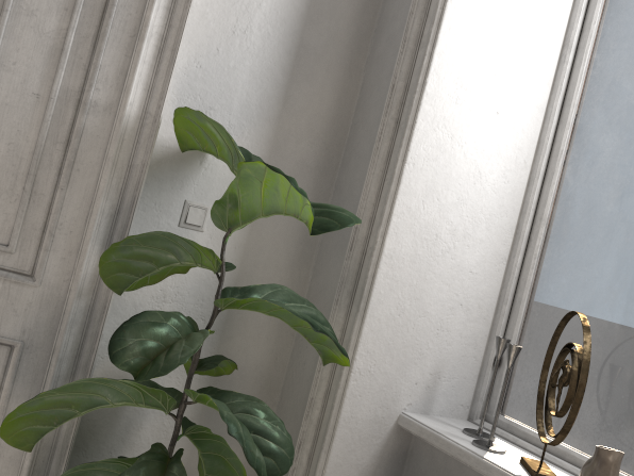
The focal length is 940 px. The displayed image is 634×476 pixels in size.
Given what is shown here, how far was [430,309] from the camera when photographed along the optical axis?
2.79 metres

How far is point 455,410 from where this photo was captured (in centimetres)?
289

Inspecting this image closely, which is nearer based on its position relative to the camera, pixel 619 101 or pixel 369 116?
pixel 619 101

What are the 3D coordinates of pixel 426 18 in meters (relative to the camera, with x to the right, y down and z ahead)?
(0.32, -0.64, 2.72)

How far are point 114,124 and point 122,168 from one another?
0.13 meters

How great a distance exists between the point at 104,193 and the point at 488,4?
4.03 ft

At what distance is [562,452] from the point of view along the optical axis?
259 cm

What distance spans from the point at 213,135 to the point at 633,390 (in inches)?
51.5

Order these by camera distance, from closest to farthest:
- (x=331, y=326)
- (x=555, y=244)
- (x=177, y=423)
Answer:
(x=177, y=423), (x=331, y=326), (x=555, y=244)

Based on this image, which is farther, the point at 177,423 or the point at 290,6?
the point at 290,6

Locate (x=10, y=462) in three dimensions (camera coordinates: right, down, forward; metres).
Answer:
(-0.84, 0.61, 2.68)

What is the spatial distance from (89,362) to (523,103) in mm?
1475

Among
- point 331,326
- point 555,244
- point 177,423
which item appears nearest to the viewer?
point 177,423

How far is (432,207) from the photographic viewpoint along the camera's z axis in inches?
108

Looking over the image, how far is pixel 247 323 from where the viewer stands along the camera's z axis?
2.92 meters

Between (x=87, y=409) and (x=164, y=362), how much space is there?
395mm

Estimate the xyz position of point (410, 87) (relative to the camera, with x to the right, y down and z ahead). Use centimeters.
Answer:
(27, -44, 272)

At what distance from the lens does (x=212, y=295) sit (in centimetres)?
286

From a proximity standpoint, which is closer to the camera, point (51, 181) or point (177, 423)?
point (177, 423)

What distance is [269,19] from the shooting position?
2809mm

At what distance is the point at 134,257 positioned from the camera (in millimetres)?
2561

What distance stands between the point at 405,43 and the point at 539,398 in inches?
42.6

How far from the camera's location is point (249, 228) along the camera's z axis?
2.88 meters
